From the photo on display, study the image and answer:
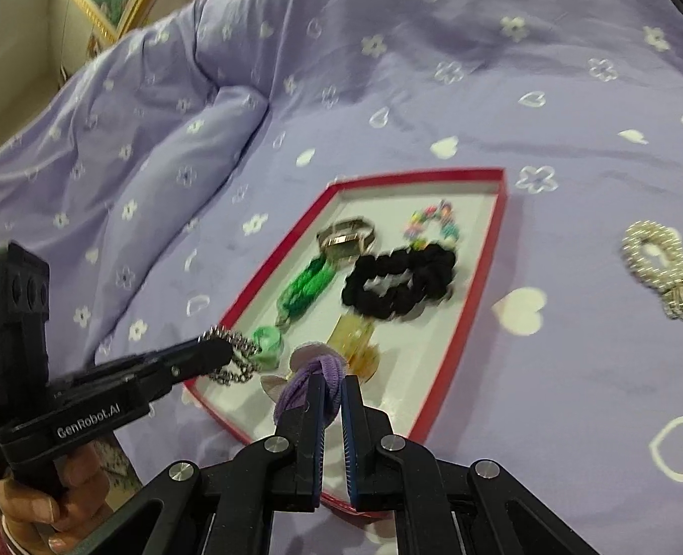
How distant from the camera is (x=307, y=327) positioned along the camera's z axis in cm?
25.8

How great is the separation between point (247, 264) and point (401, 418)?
286 millimetres

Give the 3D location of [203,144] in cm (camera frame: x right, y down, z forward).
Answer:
(-29.8, -29.9, 59.1)

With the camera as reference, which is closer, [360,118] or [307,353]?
[307,353]

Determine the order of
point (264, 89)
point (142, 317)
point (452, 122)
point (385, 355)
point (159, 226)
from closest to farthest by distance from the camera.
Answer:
point (385, 355), point (452, 122), point (142, 317), point (159, 226), point (264, 89)

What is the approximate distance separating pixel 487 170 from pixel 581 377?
199 mm

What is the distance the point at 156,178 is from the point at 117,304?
0.275 meters

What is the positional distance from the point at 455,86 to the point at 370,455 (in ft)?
1.565

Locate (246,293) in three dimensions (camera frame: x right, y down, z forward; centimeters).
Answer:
(-9.4, 1.5, 29.7)

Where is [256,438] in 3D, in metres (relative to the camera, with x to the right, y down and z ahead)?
(-0.062, 0.116, 0.198)

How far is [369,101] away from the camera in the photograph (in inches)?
18.49

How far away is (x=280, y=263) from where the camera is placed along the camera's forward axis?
32.5 cm

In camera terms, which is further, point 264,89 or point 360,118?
point 264,89

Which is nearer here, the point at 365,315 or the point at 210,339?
the point at 210,339

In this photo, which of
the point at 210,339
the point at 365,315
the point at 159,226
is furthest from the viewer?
the point at 159,226

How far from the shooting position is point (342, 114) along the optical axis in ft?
1.655

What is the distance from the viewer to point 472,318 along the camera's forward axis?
0.602 feet

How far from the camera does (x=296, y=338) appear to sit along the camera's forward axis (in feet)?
0.838

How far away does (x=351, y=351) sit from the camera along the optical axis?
0.606 feet

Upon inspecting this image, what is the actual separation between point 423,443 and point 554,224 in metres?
0.195

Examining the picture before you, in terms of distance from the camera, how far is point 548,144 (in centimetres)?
25.6

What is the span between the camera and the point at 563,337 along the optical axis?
0.486 feet

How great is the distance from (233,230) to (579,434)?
0.486 metres
